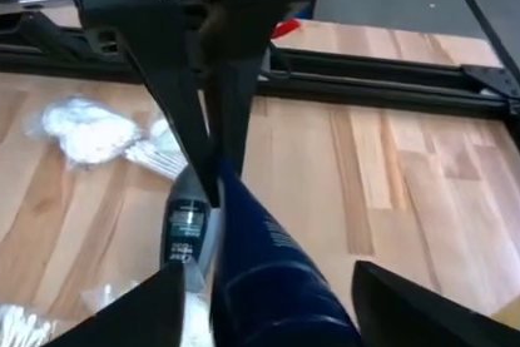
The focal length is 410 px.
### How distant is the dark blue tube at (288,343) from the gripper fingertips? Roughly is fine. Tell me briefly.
Estimated at 37 millimetres.

